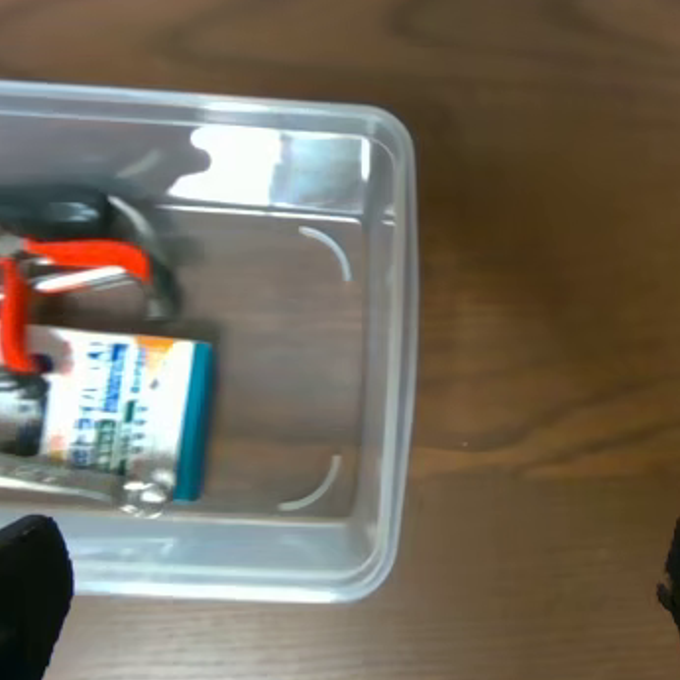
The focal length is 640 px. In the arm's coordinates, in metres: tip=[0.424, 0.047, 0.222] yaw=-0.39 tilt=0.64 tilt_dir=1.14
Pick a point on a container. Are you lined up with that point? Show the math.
Container: at (268, 181)
Spot straight below the gripper: (343, 498)
Gap right in the image ≈ -0.039 m
Gap up in the image ≈ 0.152 m
Image right, in the arm's axes = (cos(yaw), sin(yaw)) = (cos(-0.39), sin(-0.39)) = (0.925, -0.380)
Image up, in the arm's axes = (-sin(yaw), cos(yaw)) = (0.380, 0.925)
Move = gap right × image right + gap up × image up = -0.039 × (0.925, -0.380) + 0.152 × (0.380, 0.925) = (0.022, 0.155) m
Goal = tip + move = (0.424, 0.047) + (0.022, 0.155) = (0.446, 0.202) m
Distance to move = √(0.022² + 0.155²) = 0.157 m
Lined up (within 0.02 m)? 0.157 ≥ 0.02, so no
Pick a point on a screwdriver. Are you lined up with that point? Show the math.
Screwdriver: at (44, 211)
Spot straight below the gripper: (343, 498)
Gap right in the image ≈ -0.152 m
Gap up in the image ≈ 0.139 m
Image right, in the arm's axes = (cos(yaw), sin(yaw)) = (cos(-0.39), sin(-0.39)) = (0.925, -0.380)
Image up, in the arm's axes = (-sin(yaw), cos(yaw)) = (0.380, 0.925)
Move = gap right × image right + gap up × image up = -0.152 × (0.925, -0.380) + 0.139 × (0.380, 0.925) = (-0.088, 0.186) m
Goal = tip + move = (0.424, 0.047) + (-0.088, 0.186) = (0.336, 0.233) m
Distance to move = √((-0.088)² + 0.186²) = 0.206 m
Lined up (within 0.02 m)? 0.206 ≥ 0.02, so no
